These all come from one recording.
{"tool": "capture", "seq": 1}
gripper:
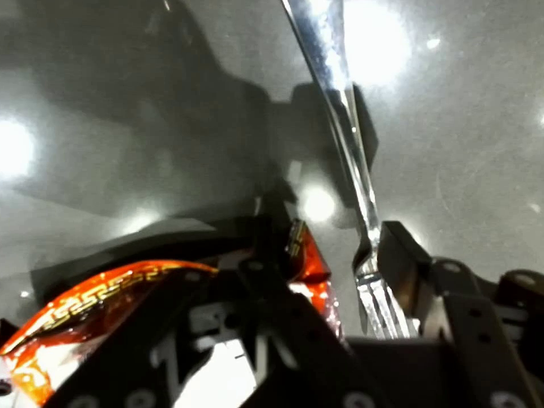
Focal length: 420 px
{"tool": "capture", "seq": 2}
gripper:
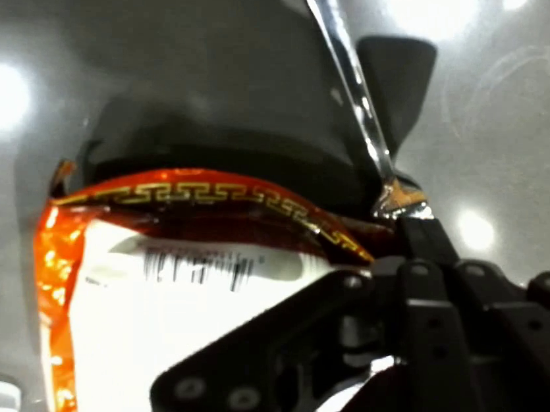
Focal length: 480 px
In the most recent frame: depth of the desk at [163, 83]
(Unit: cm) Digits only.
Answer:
16.1
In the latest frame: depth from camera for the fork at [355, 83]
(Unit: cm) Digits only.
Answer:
16.2
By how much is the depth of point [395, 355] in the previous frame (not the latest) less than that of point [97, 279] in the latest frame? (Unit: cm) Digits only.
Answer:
7.0
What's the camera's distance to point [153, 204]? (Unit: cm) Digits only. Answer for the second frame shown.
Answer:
16.3
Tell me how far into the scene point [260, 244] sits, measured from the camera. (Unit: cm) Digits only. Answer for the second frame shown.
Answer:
15.7
